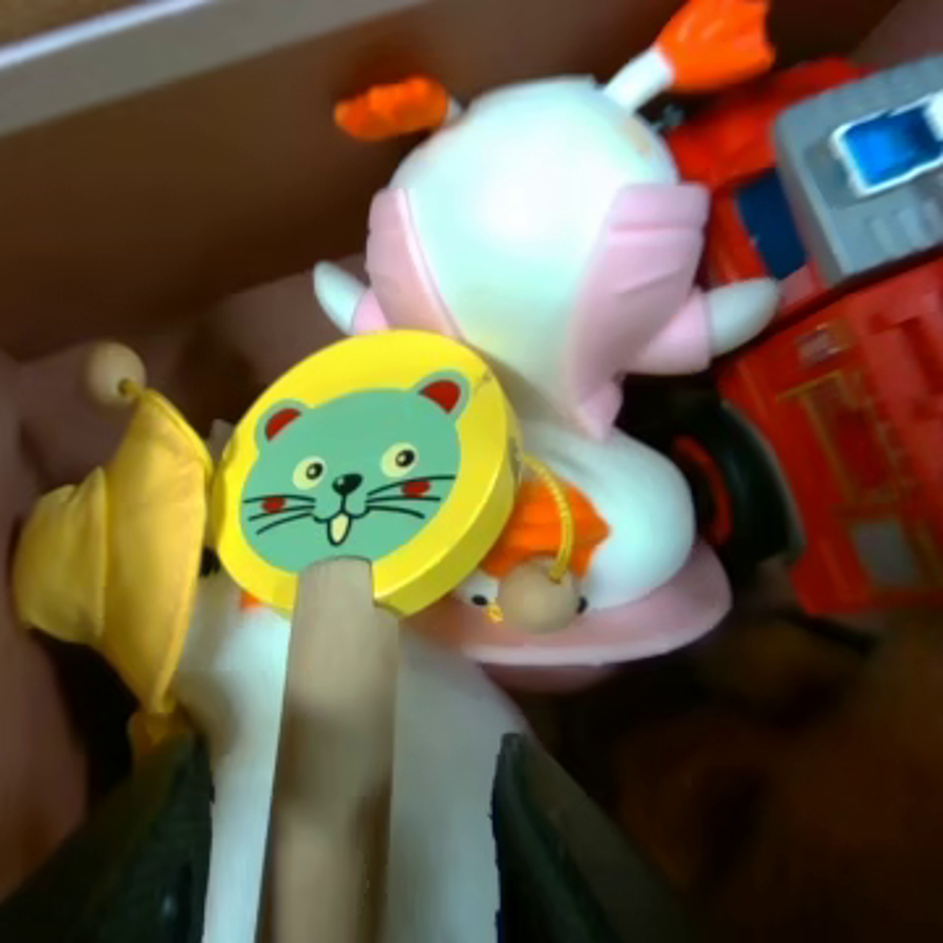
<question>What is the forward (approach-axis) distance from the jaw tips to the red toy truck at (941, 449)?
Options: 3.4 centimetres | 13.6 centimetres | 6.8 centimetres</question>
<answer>3.4 centimetres</answer>
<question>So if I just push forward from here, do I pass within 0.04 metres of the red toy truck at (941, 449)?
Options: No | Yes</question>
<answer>No</answer>
